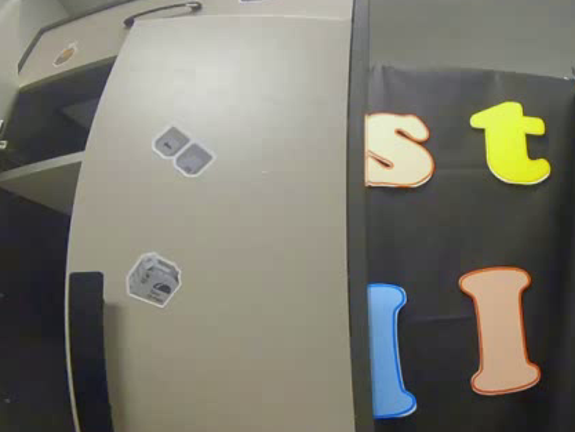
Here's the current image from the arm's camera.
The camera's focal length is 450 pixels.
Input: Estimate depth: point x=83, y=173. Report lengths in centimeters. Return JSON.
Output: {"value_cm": 40.0}
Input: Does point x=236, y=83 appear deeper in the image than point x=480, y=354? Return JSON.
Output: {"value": false}
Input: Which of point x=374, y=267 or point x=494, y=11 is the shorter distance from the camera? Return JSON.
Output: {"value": "point x=374, y=267"}
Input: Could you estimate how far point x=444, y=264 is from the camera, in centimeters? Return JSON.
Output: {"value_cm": 94.9}
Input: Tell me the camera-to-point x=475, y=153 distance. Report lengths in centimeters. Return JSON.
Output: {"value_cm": 104.9}
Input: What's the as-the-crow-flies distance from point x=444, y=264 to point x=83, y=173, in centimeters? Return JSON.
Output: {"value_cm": 80.3}
